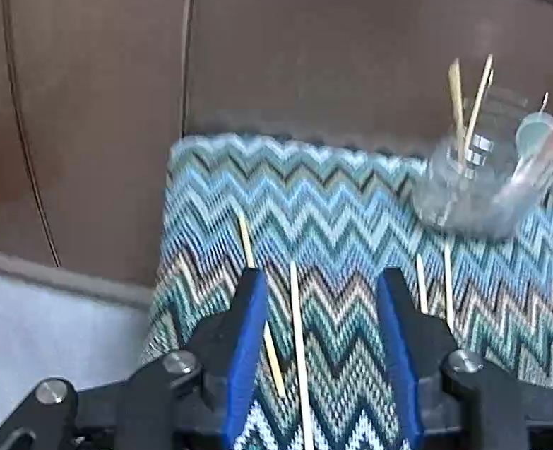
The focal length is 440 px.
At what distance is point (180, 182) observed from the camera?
0.46 m

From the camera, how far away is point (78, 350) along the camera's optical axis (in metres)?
0.79

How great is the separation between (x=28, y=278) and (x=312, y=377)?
770 mm

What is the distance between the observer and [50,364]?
75.5 cm

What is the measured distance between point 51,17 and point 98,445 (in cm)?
52.7

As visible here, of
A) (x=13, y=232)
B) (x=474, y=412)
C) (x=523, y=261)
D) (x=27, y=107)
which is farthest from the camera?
(x=13, y=232)

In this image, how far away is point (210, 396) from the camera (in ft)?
0.26

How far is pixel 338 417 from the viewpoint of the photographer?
0.31m

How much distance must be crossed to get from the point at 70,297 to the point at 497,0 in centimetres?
94.0

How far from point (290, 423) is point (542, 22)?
0.51 meters

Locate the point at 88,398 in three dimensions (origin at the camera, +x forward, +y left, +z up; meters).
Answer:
(0.079, 0.039, -0.036)

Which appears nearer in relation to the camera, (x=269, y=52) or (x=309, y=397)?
(x=309, y=397)

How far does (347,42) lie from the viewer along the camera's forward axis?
0.45 m

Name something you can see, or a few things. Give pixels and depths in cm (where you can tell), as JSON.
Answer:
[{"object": "zigzag-patterned cloth", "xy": [541, 313], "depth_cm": 40.1}, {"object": "clear holder", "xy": [470, 186]}]

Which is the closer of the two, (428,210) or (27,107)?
(428,210)

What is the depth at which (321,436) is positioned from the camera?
11.78 inches

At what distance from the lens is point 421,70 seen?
47.2 centimetres

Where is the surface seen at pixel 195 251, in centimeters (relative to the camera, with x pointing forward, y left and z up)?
(38.8, 7.3, -2.4)
